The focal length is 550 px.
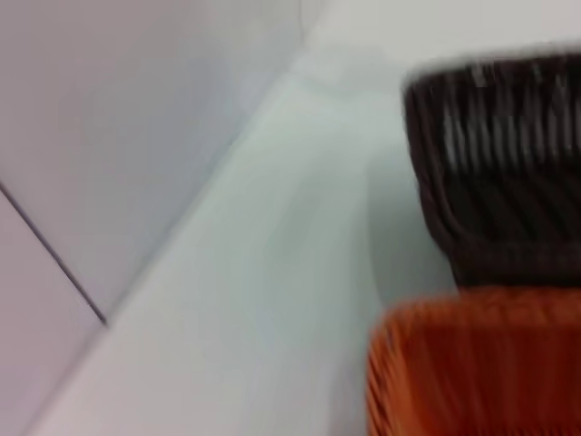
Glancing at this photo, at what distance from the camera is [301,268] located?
1.564 feet

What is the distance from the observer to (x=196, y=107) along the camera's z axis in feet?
1.731

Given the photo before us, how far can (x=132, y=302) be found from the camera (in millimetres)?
479

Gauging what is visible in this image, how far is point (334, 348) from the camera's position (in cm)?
42.2

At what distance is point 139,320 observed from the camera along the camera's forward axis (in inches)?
18.39

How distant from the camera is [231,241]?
0.510 m

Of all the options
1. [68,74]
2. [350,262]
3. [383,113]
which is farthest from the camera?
[383,113]

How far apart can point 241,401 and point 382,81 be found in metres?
0.389

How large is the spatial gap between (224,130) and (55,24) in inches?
9.29

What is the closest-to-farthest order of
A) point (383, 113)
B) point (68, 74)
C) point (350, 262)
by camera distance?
point (68, 74) < point (350, 262) < point (383, 113)

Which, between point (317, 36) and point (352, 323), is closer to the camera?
point (352, 323)

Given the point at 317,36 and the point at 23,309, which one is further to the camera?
the point at 317,36

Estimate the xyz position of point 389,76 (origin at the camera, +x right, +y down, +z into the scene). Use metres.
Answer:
(0.119, -0.162, 0.627)

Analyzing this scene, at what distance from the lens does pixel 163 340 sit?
1.479 ft

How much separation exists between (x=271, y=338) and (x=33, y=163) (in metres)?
0.214

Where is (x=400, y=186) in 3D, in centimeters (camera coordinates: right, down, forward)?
(11.0, -3.2, 52.3)

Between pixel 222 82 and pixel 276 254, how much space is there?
7.63 inches

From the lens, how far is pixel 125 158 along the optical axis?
44.8cm

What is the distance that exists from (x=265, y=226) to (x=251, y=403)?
17.0 cm

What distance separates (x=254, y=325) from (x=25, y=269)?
0.174 metres

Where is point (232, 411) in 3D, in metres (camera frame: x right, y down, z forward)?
(-0.037, 0.137, 0.400)

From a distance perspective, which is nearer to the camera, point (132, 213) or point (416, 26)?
point (132, 213)

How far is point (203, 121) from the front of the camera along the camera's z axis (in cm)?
54.3
